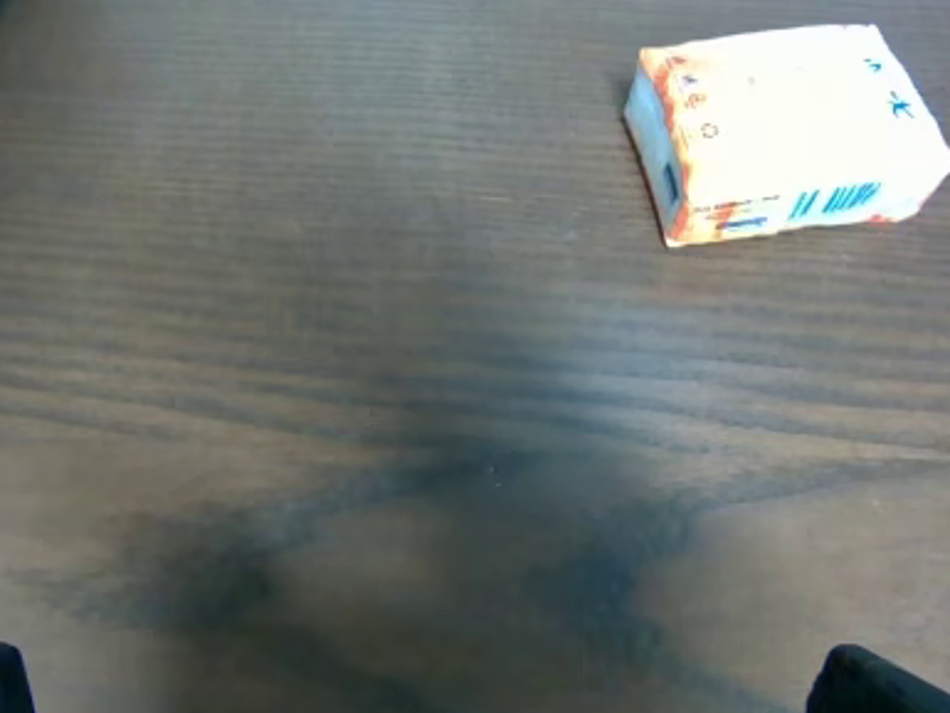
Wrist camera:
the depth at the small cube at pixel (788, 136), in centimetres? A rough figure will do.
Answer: 21
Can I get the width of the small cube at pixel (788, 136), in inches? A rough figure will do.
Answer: 3
